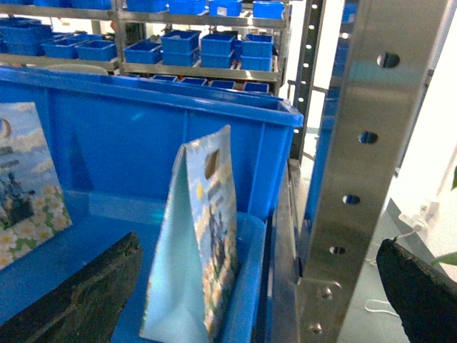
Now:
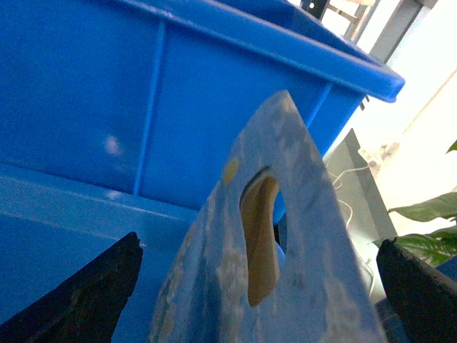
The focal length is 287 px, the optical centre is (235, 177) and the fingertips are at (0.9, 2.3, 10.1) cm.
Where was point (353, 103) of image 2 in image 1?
[282, 133]
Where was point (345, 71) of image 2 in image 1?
[268, 116]
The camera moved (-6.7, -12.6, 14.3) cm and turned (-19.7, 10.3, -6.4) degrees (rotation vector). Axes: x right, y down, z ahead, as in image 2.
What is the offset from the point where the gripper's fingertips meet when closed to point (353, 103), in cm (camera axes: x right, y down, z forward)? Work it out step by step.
Same point in image 1: (282, 133)
Lens distortion: small
Without the rotation = (282, 133) rotated by (19.7, -10.3, 6.4) degrees = (243, 27)
Disparity in x = 243 - 353 = -110 px
Pixels from centre = 243 - 235 = 8 px
Depth = (focal length * move right - pixels from centre * move ahead) / disparity = (287 * (-6.7) - 8 * 14.3) / (-110) = (-1922.9 - 114.4) / (-110) = -2037.3 / (-110) = 18.5 cm
Right of the camera = (x - centre x) * depth / focal length = (353 - 235) * 18.5 / 287 = 7.6 cm
Down from the camera = (y - centre y) * depth / focal length = (103 - 177) * 18.5 / 287 = -4.8 cm
From the fingertips = (right, down, depth) - fingertips = (7.6, -4.8, 18.5) - (0.9, 2.3, 10.1) = (6.7, -7.1, 8.4) cm
Between the fingers? no
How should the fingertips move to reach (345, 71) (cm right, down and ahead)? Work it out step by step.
Same point in image 1: (268, 116)
Lens distortion: small
Without the rotation = (268, 116) rotated by (19.7, -10.3, 6.4) degrees = (230, 3)
Disparity in x = 230 - 345 = -115 px
Pixels from centre = 230 - 235 = -5 px
Depth = (focal length * move right - pixels from centre * move ahead) / disparity = (287 * (-6.7) - (-5) * 14.3) / (-115) = (-1922.9 - (-71.5)) / (-115) = -1851.4 / (-115) = 16.1 cm
Right of the camera = (x - centre x) * depth / focal length = (345 - 235) * 16.1 / 287 = 6.2 cm
Down from the camera = (y - centre y) * depth / focal length = (71 - 177) * 16.1 / 287 = -5.9 cm
From the fingertips = (right, down, depth) - fingertips = (6.2, -5.9, 16.1) - (0.9, 2.3, 10.1) = (5.3, -8.2, 6.0) cm
Between the fingers? no
